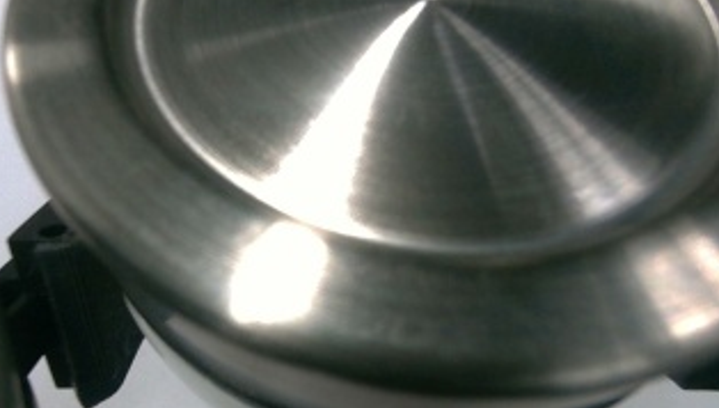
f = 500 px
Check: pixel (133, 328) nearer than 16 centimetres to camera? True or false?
True
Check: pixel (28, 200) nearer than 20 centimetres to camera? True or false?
False
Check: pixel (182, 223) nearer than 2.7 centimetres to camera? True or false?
False
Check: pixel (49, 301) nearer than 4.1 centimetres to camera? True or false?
False
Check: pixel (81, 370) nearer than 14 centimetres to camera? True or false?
True
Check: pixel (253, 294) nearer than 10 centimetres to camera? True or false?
True
